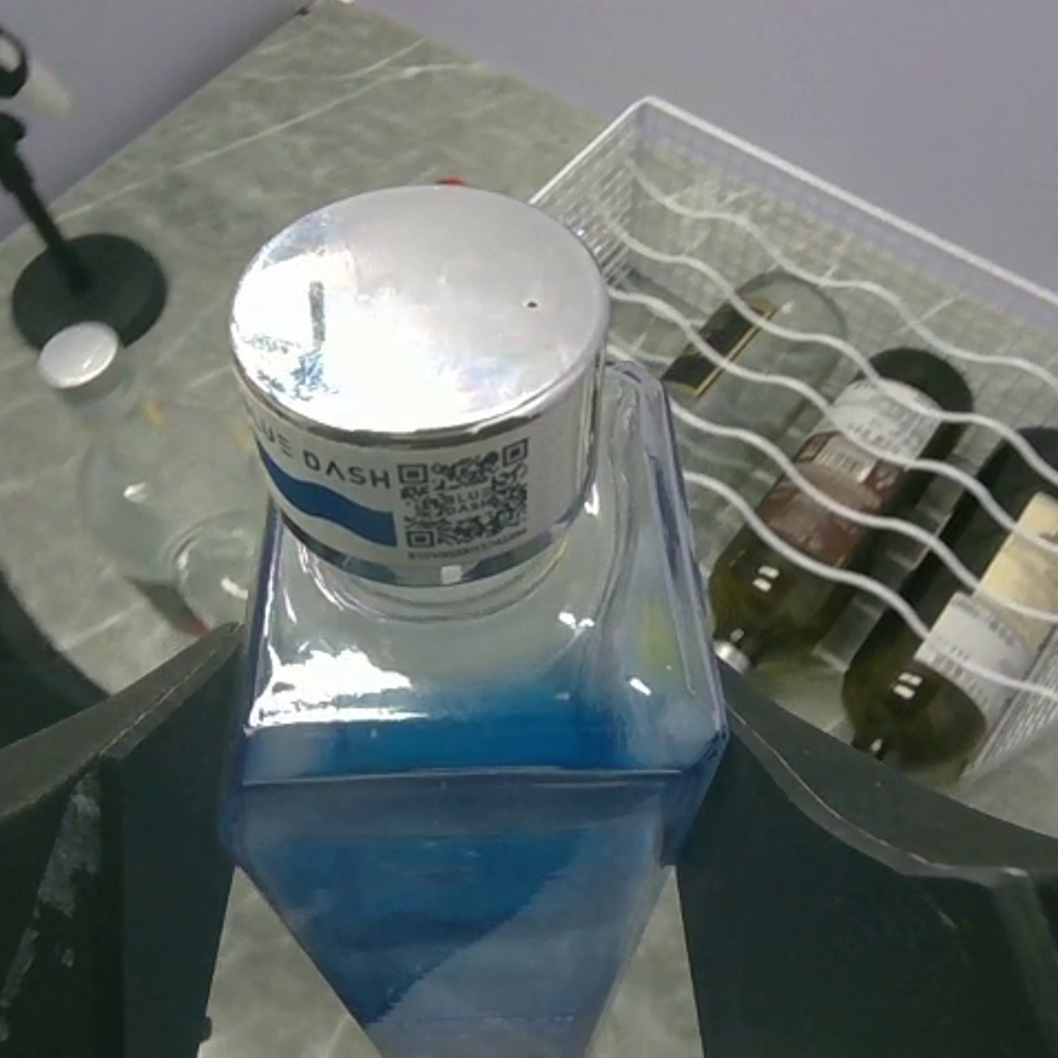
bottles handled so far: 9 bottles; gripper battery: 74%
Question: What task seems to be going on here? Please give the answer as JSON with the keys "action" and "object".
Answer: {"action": "gripping", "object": "square bottle of blue liquid"}

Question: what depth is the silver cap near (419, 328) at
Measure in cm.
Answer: 8.1

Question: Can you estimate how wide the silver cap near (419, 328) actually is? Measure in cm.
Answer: 3.0

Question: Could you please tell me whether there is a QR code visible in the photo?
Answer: Yes, there is.

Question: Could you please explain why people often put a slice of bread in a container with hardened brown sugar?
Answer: The bread's moisture passes into the sugar and helps soften it.

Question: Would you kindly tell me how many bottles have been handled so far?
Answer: 9 bottles

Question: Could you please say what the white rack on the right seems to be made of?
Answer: White-coated metal wire

